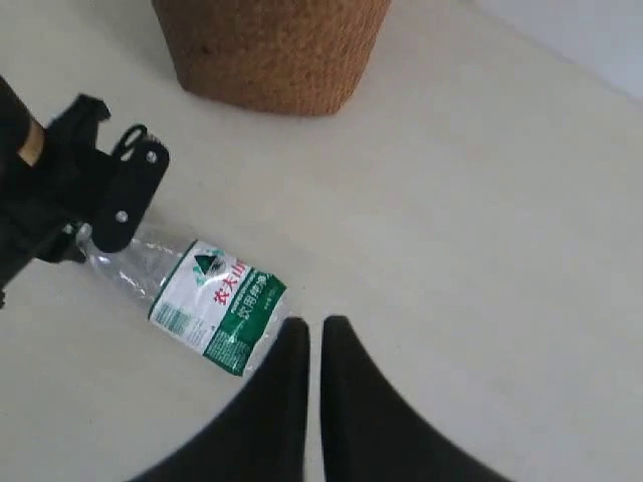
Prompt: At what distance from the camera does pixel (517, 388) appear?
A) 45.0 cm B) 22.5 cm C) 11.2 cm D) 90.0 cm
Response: A)

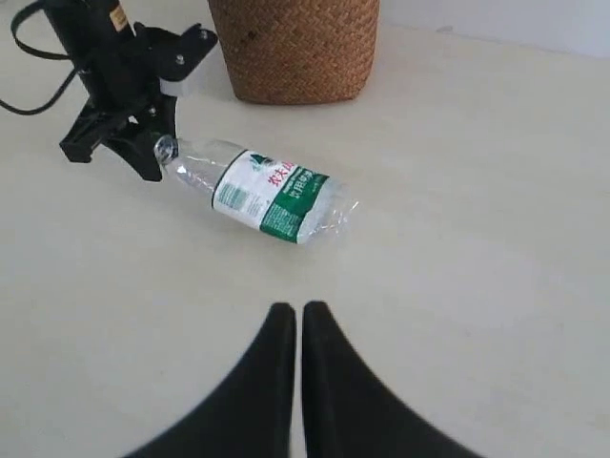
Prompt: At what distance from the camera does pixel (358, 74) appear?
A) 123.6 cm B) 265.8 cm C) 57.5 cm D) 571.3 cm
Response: C)

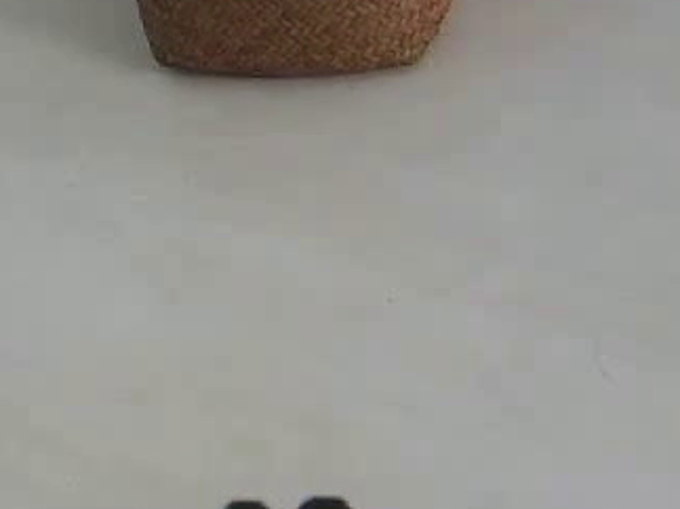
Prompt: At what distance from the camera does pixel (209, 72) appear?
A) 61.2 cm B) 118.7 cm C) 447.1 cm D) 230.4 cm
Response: A)

